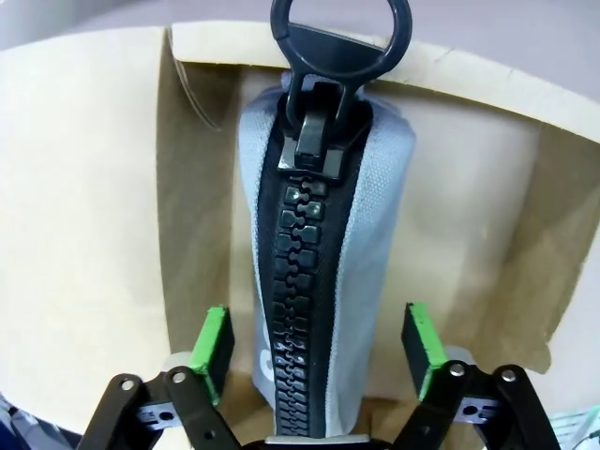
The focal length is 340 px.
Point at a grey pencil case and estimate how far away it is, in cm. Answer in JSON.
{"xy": [319, 235], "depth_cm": 11.3}
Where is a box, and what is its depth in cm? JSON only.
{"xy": [104, 188], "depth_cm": 12.6}
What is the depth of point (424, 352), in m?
0.110
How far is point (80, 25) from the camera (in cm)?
18.4
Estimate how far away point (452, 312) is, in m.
0.217
